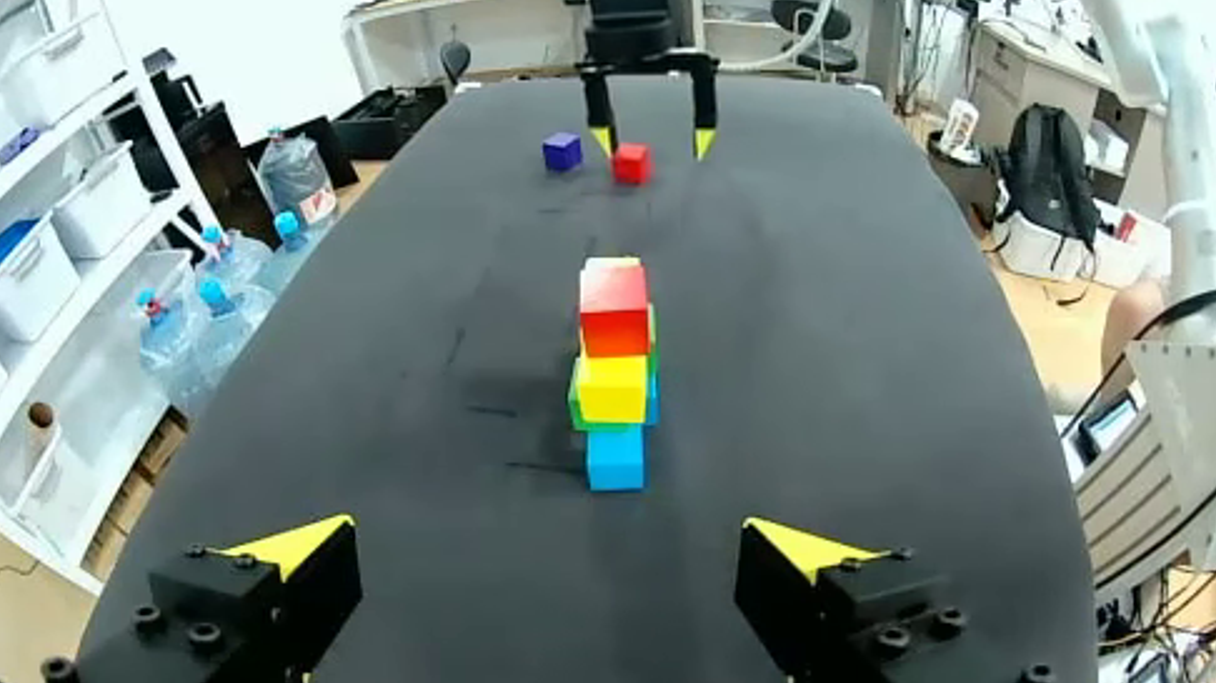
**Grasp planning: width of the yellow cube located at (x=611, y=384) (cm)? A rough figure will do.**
3 cm.

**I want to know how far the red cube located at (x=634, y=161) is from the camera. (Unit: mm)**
509 mm.

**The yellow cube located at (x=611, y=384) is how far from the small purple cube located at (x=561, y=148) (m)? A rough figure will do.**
0.37 m.

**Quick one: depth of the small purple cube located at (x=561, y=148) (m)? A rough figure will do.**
0.54 m.

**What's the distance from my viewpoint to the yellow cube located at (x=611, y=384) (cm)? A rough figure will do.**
24 cm.

